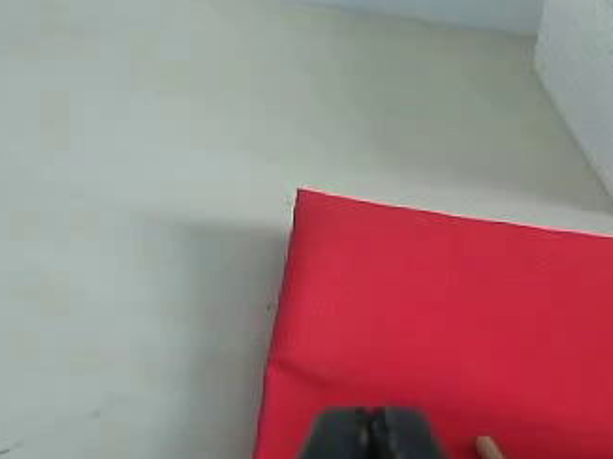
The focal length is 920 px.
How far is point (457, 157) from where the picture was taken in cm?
51.7

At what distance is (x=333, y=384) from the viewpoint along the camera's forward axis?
0.348m

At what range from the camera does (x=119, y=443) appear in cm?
33.4

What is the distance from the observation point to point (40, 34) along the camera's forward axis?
58.0cm

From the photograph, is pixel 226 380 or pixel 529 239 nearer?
pixel 226 380

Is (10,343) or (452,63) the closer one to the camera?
(10,343)

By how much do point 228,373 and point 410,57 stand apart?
319 millimetres

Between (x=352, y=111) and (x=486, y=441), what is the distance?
0.257 metres

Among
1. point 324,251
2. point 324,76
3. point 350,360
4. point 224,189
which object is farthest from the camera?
point 324,76

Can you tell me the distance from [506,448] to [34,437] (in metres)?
0.170

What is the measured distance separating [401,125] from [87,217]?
0.195m

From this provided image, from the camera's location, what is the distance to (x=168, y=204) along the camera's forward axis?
452mm

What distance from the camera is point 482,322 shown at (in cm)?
38.4

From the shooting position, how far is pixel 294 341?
0.357m

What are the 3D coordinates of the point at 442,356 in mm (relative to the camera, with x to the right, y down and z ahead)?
(55, 51, 369)

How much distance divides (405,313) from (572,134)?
221mm

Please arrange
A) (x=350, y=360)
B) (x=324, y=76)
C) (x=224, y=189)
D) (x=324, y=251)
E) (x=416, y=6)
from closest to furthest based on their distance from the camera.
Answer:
1. (x=350, y=360)
2. (x=324, y=251)
3. (x=224, y=189)
4. (x=324, y=76)
5. (x=416, y=6)

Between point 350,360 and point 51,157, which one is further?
point 51,157

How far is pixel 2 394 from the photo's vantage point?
347 mm

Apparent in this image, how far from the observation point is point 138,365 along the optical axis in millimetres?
364

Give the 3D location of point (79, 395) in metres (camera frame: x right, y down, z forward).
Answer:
(-0.083, 0.062, 0.350)

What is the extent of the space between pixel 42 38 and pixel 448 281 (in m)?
0.316

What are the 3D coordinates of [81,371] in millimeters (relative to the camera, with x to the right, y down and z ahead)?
(-85, 54, 359)
